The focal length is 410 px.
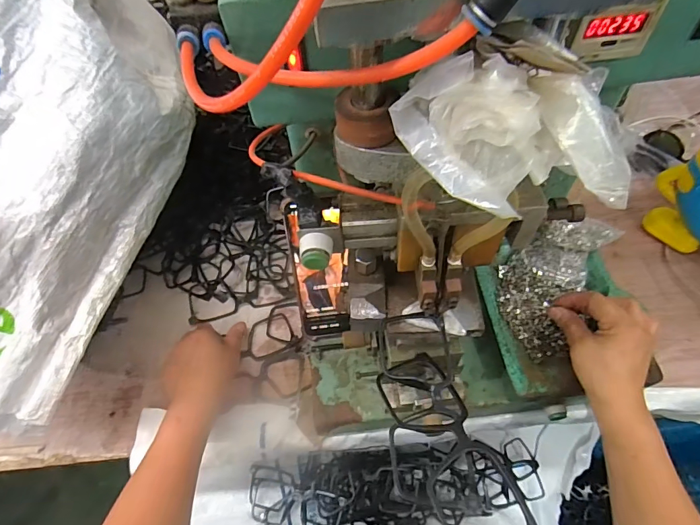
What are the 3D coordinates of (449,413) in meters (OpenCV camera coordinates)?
(0.070, 0.106, 0.287)

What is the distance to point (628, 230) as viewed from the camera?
58.9 centimetres

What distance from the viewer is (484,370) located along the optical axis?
447 mm

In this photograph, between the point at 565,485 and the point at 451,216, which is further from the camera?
the point at 565,485

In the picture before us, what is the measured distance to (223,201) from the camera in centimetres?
59.8

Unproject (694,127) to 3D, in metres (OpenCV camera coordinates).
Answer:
(0.556, -0.218, 0.660)

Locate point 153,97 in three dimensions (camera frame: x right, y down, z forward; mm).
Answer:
(-199, -168, 414)

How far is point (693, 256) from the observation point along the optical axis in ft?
1.839

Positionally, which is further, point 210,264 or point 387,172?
point 210,264

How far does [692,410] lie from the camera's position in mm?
470

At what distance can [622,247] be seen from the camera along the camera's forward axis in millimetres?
577

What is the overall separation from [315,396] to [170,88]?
1.232 feet

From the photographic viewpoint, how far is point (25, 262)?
342mm

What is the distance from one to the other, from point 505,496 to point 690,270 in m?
0.399

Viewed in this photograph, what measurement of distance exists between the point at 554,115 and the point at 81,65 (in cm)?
39.1

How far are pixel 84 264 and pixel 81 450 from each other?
25.0 centimetres

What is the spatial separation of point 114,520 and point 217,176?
1.380 ft

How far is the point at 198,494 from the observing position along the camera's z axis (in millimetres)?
601

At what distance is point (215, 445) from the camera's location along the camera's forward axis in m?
0.466

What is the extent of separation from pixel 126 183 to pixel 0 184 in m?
0.094

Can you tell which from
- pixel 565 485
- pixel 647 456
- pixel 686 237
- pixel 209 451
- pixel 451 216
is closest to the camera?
pixel 451 216

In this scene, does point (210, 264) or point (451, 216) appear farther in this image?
point (210, 264)

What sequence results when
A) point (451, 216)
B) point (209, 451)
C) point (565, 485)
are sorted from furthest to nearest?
point (565, 485), point (209, 451), point (451, 216)
